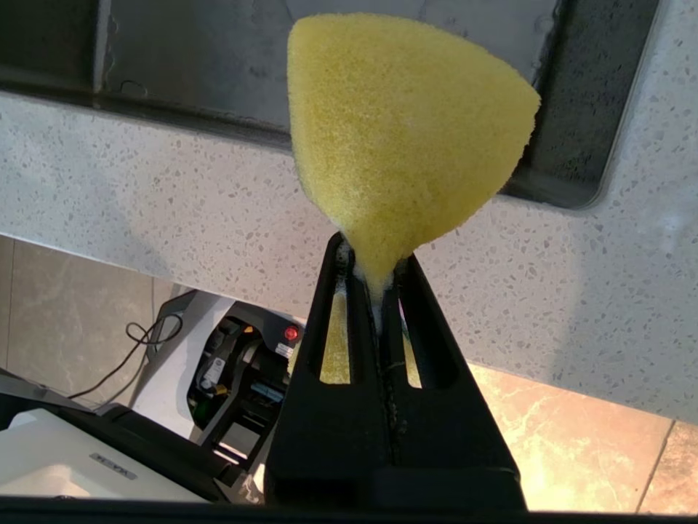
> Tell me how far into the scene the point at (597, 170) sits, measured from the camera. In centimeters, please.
27.7 centimeters
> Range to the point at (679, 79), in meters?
0.244 meters
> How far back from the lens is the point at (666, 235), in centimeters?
25.5 centimeters
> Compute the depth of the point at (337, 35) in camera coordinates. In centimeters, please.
11.8 centimeters
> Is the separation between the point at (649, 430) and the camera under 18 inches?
no
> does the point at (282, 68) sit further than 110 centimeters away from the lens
no
